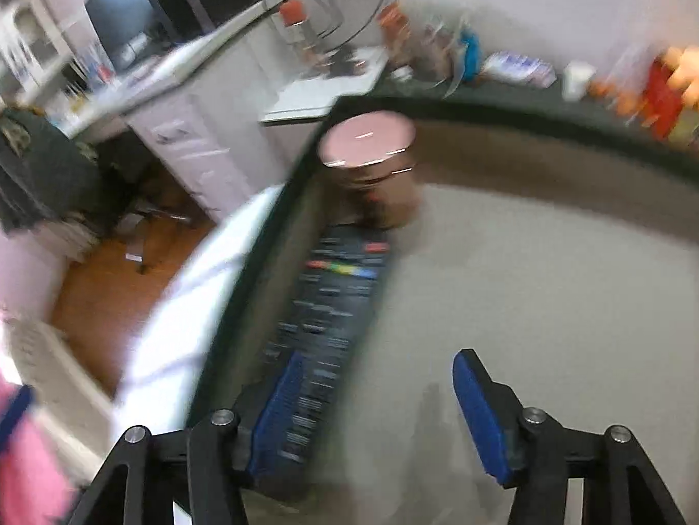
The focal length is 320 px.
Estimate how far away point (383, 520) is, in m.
0.122
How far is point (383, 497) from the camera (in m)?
0.128
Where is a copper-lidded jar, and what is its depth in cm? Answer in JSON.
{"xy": [362, 150], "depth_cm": 15.6}
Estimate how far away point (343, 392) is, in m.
0.155
